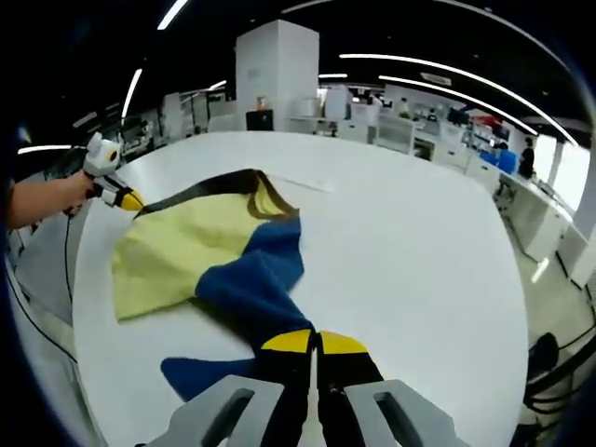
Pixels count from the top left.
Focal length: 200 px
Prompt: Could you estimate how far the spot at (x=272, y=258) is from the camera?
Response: 0.22 m.

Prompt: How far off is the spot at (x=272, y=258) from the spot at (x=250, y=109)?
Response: 3.36 m.

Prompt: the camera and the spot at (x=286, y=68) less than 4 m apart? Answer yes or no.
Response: Yes.

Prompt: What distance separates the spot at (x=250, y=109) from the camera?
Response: 2.67 m.

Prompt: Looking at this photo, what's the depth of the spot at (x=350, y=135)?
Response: 2.04 m.

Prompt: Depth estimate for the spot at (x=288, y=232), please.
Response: 0.25 m.

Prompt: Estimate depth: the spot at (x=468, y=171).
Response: 1.44 m.

